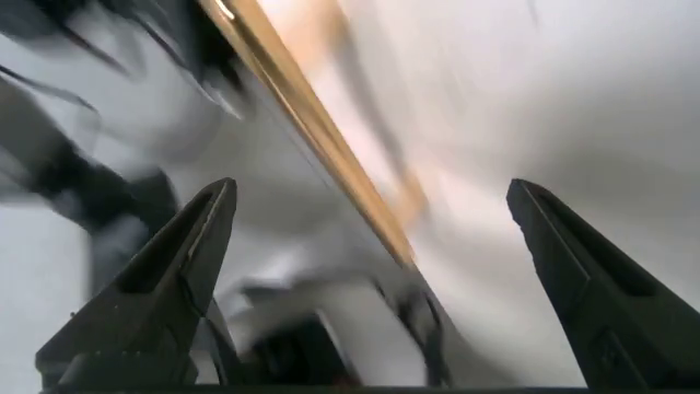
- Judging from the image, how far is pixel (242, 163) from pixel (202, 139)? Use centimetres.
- Straight line: 9.7 centimetres.
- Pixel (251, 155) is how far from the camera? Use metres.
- The camera is 0.795 metres from pixel (251, 155).
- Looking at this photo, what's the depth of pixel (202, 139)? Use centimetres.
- Estimated at 74.7 centimetres.
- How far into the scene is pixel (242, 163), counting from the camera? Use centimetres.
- 80.0 centimetres from the camera.
